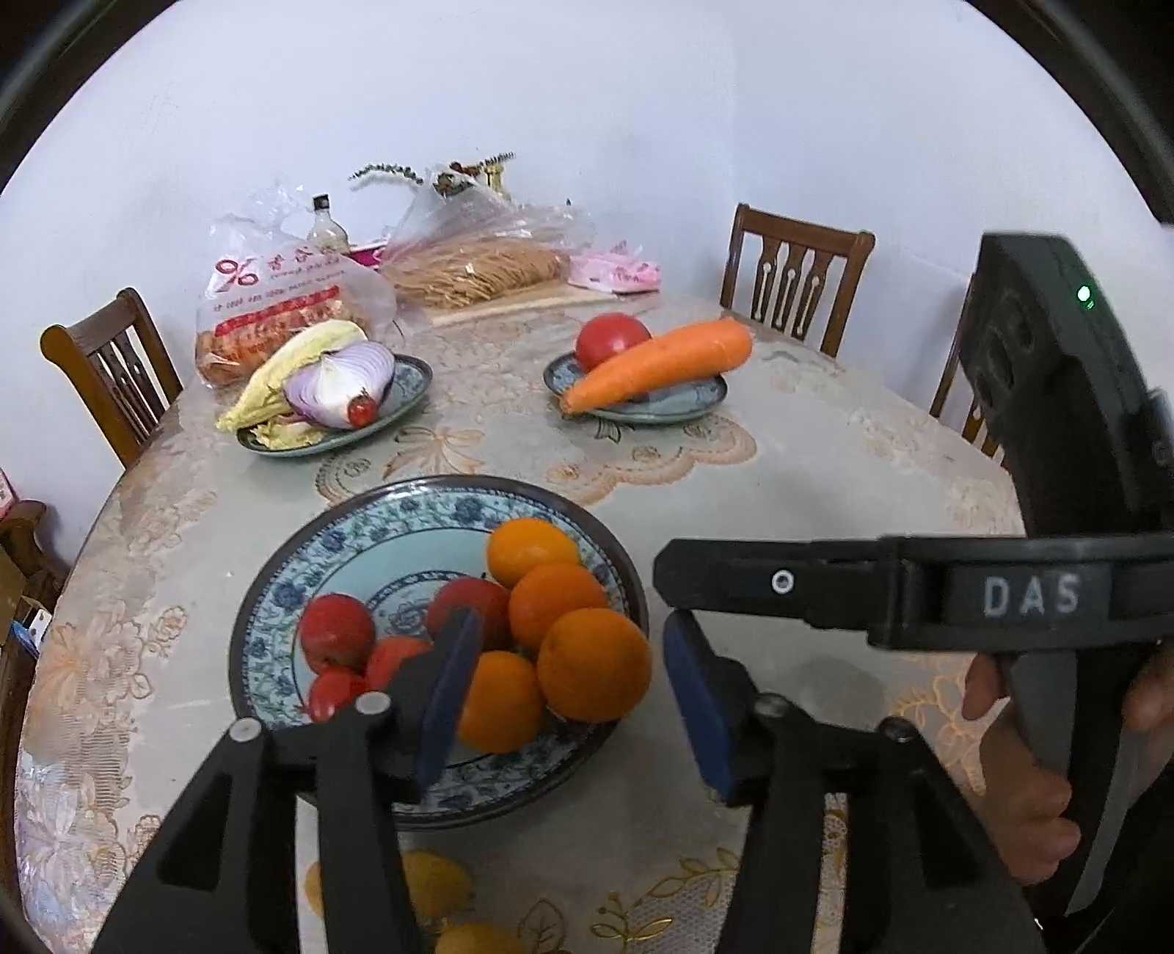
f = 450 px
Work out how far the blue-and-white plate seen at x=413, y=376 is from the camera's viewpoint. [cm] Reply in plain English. As far as I can tell, the blue-and-white plate seen at x=413, y=376 is 36.8 centimeters from the camera.
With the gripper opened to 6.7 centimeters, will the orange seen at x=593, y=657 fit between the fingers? yep
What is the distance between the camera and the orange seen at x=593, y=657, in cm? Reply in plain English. From the lens, the orange seen at x=593, y=657 is about 12.0 centimeters away.
